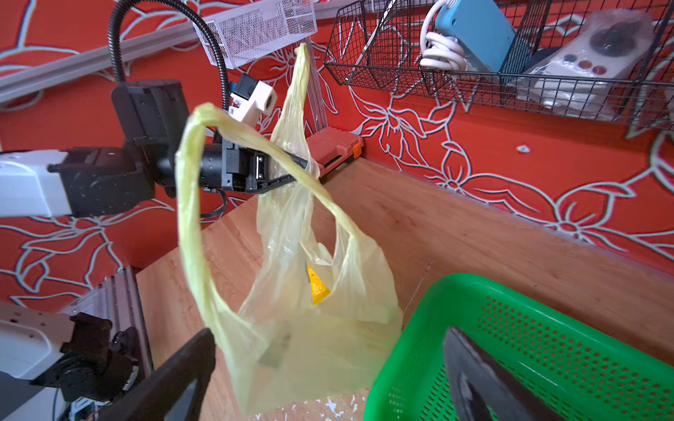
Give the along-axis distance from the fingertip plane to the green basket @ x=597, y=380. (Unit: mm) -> Around 104 mm forward.
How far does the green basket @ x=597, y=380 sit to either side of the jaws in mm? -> That's 317 mm to the right.
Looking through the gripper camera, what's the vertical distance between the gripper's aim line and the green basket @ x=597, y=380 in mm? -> Looks like 211 mm down.
